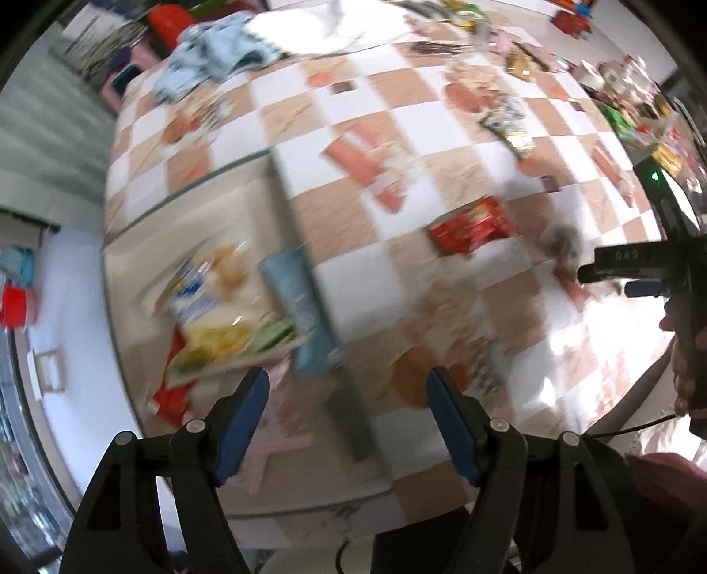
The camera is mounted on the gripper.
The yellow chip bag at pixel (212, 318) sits 15.0 cm from the camera.
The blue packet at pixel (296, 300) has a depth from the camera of 18.6 cm.
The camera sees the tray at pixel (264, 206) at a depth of 21.0 cm.
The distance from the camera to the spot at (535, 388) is 18.8 cm.
